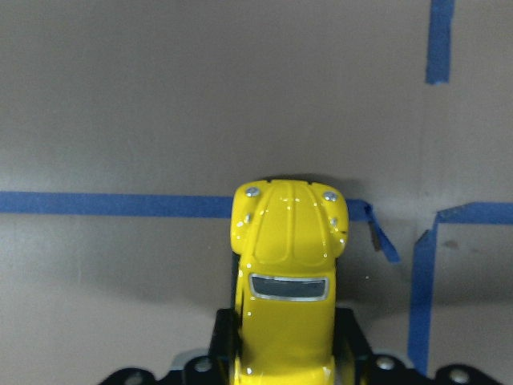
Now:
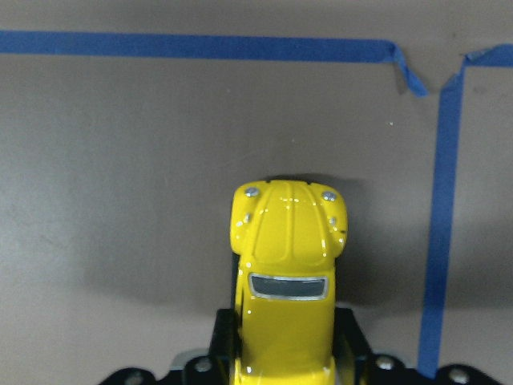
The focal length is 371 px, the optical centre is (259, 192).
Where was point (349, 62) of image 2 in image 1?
hidden
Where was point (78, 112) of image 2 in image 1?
[64, 263]
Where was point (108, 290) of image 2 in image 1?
out of view
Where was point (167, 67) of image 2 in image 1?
[150, 222]
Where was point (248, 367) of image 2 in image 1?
moved
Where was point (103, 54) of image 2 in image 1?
[88, 209]
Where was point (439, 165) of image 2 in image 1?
[414, 311]
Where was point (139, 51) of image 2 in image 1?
[123, 207]
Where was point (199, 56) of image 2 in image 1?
[180, 211]
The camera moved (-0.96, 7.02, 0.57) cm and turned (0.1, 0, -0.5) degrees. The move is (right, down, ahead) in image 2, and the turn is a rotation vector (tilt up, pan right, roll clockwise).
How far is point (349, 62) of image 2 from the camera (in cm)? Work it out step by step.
Match in image 1: hidden, so can't triangulate
Estimated depth ≈ 16.7 cm
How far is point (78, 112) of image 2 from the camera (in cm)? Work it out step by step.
Match in image 1: (64, 263)
Lens distortion: small
With the camera's turn undone = (64, 263) rotated by (-0.1, 0, 0.5) degrees = (63, 262)
Disparity in y = 262 - 112 = 150 px
Pixels from centre = 262 - 192 = 70 px
Depth = (focal length · move down - pixels from centre · move ahead) / disparity = (371 · 7.02 - 70 · 0.57) / 150 = (2604.42 - 39.9) / 150 = 2564.52 / 150 = 17.1 cm
